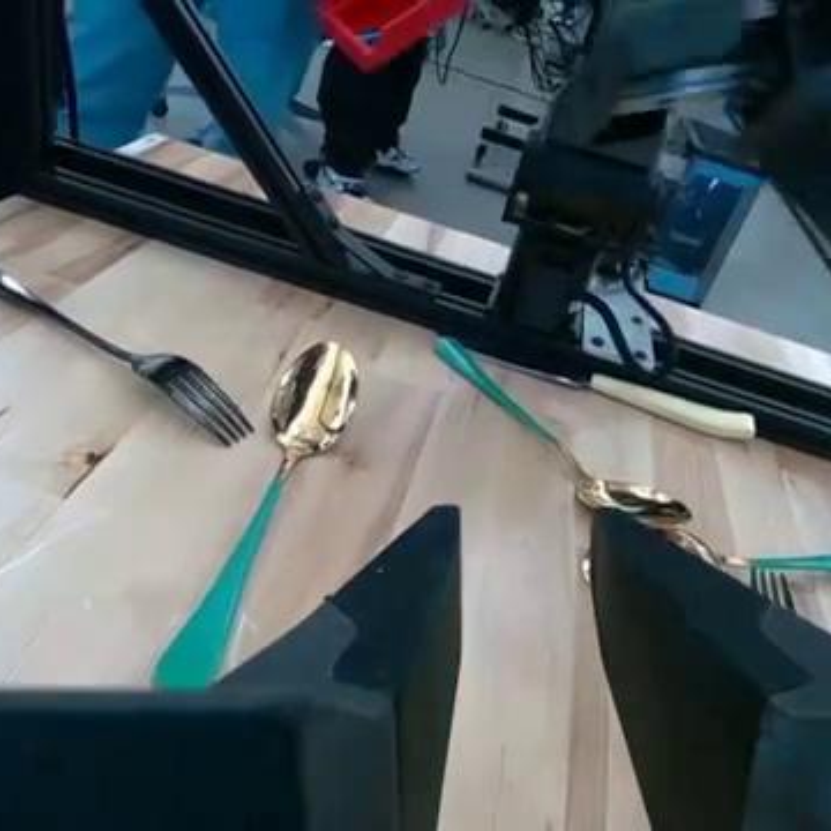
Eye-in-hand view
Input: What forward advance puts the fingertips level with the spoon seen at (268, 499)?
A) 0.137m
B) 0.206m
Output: B)
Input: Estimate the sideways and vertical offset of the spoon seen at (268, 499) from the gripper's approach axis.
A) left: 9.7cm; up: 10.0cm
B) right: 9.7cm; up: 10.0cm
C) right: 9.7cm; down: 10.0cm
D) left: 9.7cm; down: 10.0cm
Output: D)
